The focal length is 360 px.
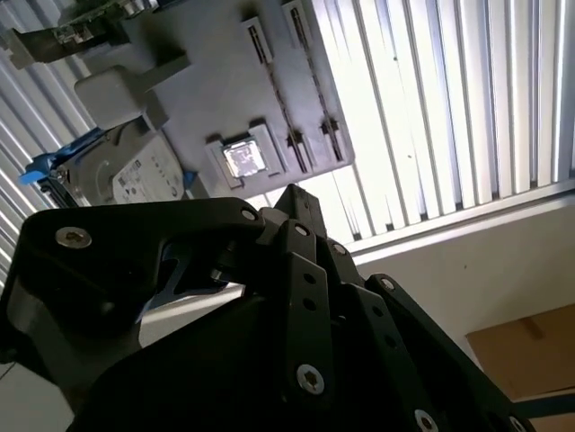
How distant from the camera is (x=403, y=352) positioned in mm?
79

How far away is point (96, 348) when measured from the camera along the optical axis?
68mm

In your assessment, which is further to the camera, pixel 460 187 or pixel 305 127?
pixel 460 187

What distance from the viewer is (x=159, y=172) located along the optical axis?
32.0 cm

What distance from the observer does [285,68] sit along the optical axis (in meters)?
0.32

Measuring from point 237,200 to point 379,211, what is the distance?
0.31 meters

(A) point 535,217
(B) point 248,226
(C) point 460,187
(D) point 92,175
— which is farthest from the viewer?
(A) point 535,217

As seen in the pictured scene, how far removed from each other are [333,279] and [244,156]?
0.854 feet

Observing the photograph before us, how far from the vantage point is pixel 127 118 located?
208 mm

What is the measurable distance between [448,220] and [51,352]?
0.41 meters

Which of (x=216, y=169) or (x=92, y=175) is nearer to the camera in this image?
(x=92, y=175)

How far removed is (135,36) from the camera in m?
0.31

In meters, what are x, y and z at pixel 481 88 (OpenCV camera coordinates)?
(0.183, -0.119, 0.332)

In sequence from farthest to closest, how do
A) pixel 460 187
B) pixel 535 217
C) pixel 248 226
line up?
pixel 535 217 → pixel 460 187 → pixel 248 226

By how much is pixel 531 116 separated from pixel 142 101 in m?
0.35

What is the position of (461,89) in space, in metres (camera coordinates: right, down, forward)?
(0.165, -0.119, 0.332)

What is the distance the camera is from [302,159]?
0.34 meters

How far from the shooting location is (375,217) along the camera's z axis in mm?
408

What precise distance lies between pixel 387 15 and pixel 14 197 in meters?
0.43

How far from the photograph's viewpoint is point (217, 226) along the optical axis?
0.10m

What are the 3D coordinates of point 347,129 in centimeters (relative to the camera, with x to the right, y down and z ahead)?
(5.9, -8.4, 34.7)

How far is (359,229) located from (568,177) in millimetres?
229

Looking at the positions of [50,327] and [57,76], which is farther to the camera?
[57,76]
